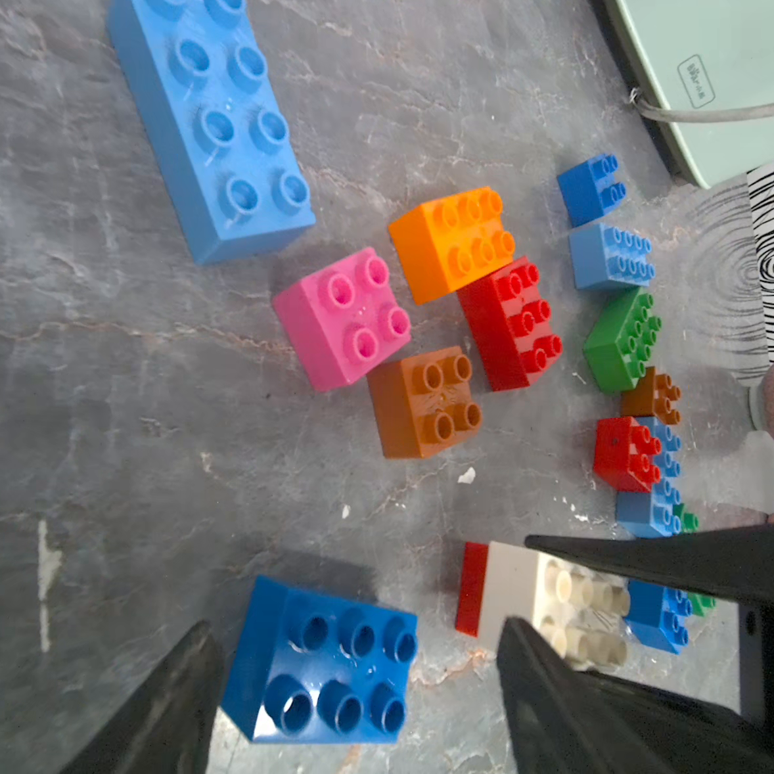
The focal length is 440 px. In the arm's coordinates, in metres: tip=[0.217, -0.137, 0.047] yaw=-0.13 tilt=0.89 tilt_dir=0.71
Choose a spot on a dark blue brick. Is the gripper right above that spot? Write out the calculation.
Dark blue brick: pixel (324, 661)
Going straight down, the gripper lands at: (308, 610)
Error right in the image ≈ 0.006 m
Error up in the image ≈ -0.012 m
Image right, in the arm's axes = (cos(yaw), sin(yaw)) = (cos(-0.13), sin(-0.13)) = (0.992, -0.130)
Image up, in the arm's axes = (-sin(yaw), cos(yaw)) = (0.130, 0.992)
Move = error right · image right + error up · image up = 0.006 · (0.992, -0.130) + (-0.012) · (0.130, 0.992) = (0.004, -0.013) m
Goal = tip + move = (0.217, -0.137) + (0.004, -0.013) = (0.221, -0.150) m
Length of the move = √(0.004² + (-0.013)²) = 0.014 m
Lined up (within 0.02 m)? 0.014 < 0.02, so yes
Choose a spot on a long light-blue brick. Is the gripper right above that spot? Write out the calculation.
Long light-blue brick: pixel (208, 115)
Going straight down, the gripper lands at: (308, 610)
Error right in the image ≈ -0.030 m
Error up in the image ≈ 0.113 m
Image right, in the arm's axes = (cos(yaw), sin(yaw)) = (cos(-0.13), sin(-0.13)) = (0.992, -0.130)
Image up, in the arm's axes = (-sin(yaw), cos(yaw)) = (0.130, 0.992)
Move = error right · image right + error up · image up = -0.030 · (0.992, -0.130) + 0.113 · (0.130, 0.992) = (-0.015, 0.116) m
Goal = tip + move = (0.217, -0.137) + (-0.015, 0.116) = (0.202, -0.021) m
Length of the move = √((-0.015)² + 0.116²) = 0.117 m
Lined up (within 0.02 m)? 0.117 ≥ 0.02, so no
